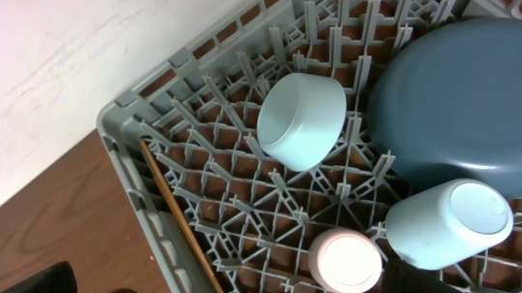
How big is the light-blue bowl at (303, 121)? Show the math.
Real size ≈ 10.4 cm
Edges: (280, 161), (322, 77)
Size in pixels = sqrt((322 - 280)^2 + (161 - 77)^2) = 94 px
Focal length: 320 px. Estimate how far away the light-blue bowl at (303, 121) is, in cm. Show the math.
Distance = focal length * real size / size in pixels = 320 * 10.4 / 94 = 35.4 cm
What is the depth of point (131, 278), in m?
0.474
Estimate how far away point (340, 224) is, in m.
0.386
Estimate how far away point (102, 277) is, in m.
0.490
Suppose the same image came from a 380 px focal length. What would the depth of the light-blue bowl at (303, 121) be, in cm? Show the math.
Distance = focal length * real size / size in pixels = 380 * 10.4 / 94 = 42.0 cm
